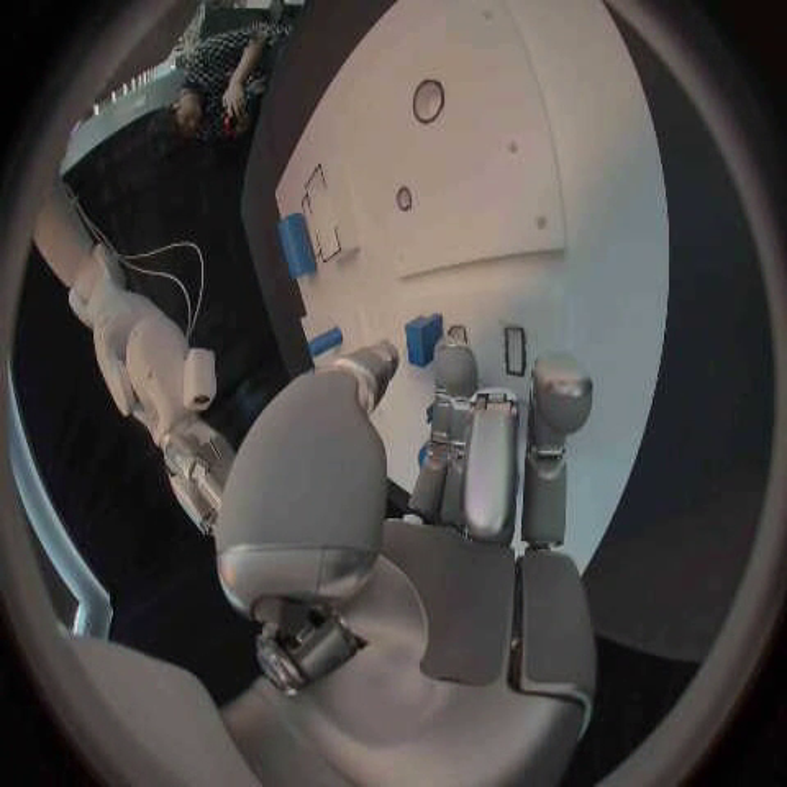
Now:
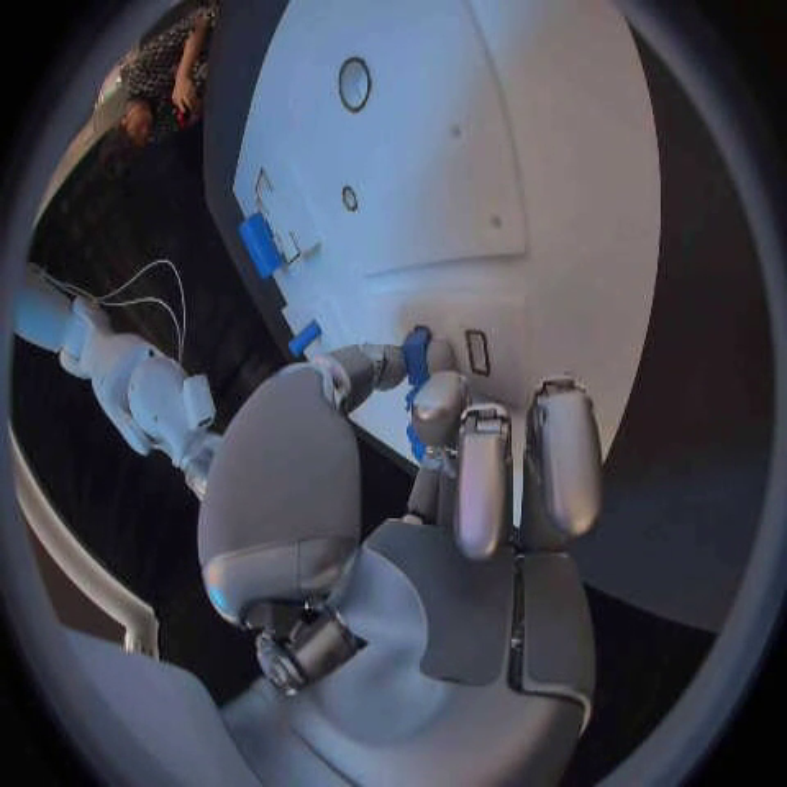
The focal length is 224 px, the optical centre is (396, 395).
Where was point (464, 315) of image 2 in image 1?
[503, 313]
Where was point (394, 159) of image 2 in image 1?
[453, 166]
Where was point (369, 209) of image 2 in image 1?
[422, 209]
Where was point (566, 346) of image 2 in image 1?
[597, 343]
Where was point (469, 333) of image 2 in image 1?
[508, 330]
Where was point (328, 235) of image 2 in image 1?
[370, 237]
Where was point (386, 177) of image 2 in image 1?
[443, 181]
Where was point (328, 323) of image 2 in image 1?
[350, 328]
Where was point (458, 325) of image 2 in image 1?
[497, 322]
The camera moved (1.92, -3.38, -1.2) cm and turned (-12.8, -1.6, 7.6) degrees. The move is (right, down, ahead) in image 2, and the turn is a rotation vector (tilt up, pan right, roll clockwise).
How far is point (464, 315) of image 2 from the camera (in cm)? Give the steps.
Same point in image 1: (503, 313)
Lens distortion: too large to triangulate
Depth ~ 11.1 cm
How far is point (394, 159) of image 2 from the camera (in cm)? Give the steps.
Same point in image 1: (453, 166)
Lens distortion: too large to triangulate
Depth ~ 8.1 cm
